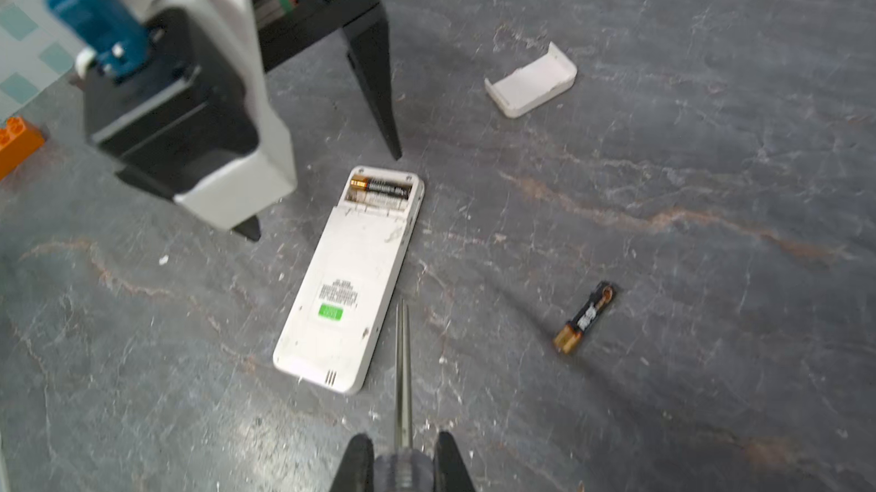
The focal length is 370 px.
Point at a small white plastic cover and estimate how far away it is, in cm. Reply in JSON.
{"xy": [540, 79], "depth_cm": 27.2}
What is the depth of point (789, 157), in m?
0.213
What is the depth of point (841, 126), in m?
0.213
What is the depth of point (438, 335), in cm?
21.9
